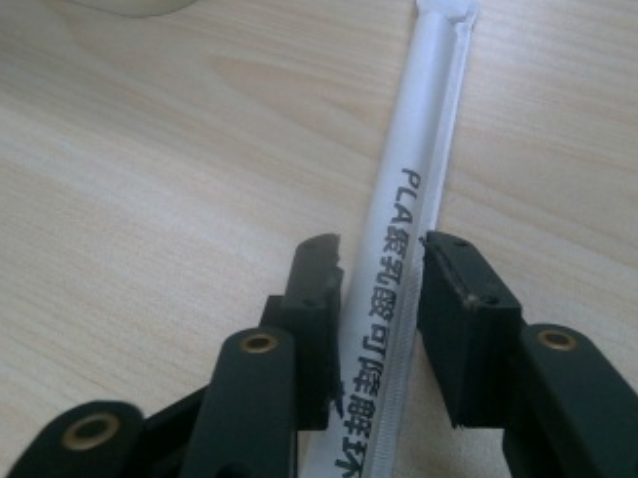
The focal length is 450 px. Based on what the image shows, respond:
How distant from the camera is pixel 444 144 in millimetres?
127

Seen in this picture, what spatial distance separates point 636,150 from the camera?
0.433ft

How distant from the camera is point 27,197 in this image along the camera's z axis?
5.45 inches

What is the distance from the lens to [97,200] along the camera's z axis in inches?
5.37

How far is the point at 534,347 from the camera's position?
6.4cm

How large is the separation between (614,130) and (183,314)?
0.462 feet

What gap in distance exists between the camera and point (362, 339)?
0.089 m

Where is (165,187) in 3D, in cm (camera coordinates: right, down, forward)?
(-4.6, -1.6, 13.7)

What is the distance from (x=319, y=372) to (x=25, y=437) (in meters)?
0.079

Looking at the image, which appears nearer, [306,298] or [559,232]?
[306,298]

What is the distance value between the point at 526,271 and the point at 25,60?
0.187 metres

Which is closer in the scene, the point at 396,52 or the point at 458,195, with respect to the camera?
the point at 458,195

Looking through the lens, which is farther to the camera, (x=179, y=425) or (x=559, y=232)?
(x=559, y=232)

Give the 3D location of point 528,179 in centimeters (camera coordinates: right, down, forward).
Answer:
(6.2, -1.8, 13.0)

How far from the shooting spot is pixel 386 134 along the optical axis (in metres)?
0.134

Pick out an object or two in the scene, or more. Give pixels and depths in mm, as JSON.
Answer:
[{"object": "long white paper-wrapped straw", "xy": [425, 146], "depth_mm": 122}]

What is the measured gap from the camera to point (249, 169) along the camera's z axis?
0.452 feet

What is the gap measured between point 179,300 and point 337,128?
0.071 meters
